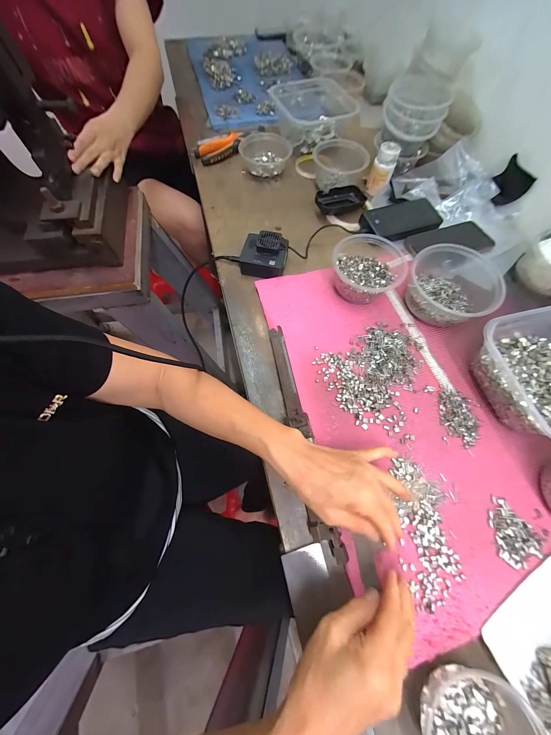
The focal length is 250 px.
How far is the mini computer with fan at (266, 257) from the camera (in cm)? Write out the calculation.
Opposite edges: (240, 254), (287, 254)
Actual size: about 8.6 cm
Apparent size = 287 - 240 = 47 px
Distance from the camera = focal length * actual size / apparent size = 250 * 8.6 / 47 = 45.7 cm
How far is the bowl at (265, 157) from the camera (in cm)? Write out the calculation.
Opposite edges: (238, 152), (292, 152)
Actual size: about 12.3 cm
Apparent size = 292 - 238 = 54 px
Distance from the camera = focal length * actual size / apparent size = 250 * 12.3 / 54 = 56.9 cm
